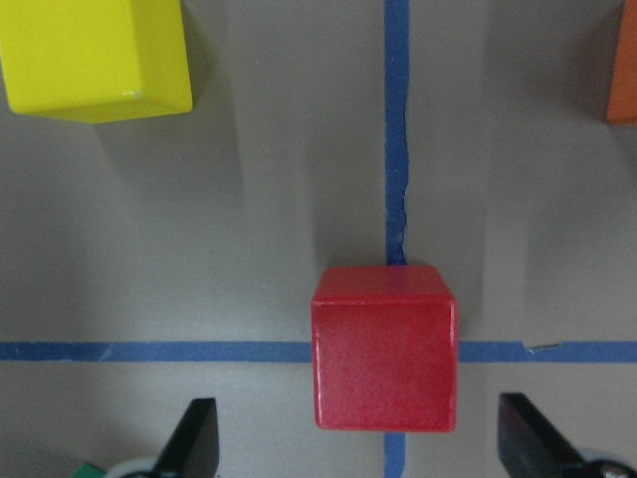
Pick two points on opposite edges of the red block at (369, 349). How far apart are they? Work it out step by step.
Real size: about 4.8 cm
Edges: (313, 349), (457, 349)
Size in the image = 457 - 313 = 144 px
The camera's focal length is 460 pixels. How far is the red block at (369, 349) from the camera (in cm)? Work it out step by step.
Depth = focal length * real size / size in the image = 460 * 4.8 / 144 = 15.3 cm
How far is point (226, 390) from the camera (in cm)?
21.8
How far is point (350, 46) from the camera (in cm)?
18.7
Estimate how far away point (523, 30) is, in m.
0.180
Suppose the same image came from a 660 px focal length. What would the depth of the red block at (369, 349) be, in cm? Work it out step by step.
Depth = focal length * real size / size in the image = 660 * 4.8 / 144 = 22.0 cm
